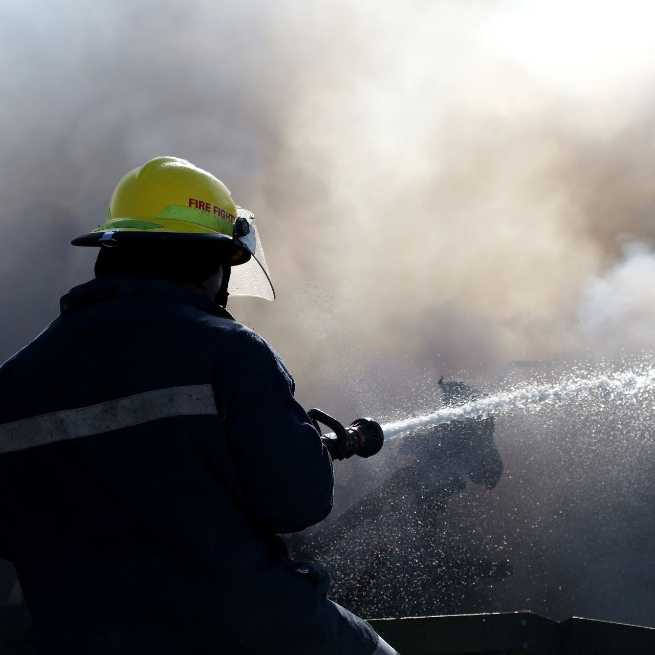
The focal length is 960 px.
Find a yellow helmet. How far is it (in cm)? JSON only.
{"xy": [183, 218], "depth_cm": 161.1}
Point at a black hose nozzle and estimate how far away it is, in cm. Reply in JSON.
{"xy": [349, 436], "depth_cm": 177.0}
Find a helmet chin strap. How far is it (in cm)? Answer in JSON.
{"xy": [224, 286], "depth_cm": 162.7}
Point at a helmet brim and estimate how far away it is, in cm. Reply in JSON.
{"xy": [159, 236], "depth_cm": 153.2}
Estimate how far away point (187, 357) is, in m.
1.38
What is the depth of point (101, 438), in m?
1.38
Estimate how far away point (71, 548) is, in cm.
139.8
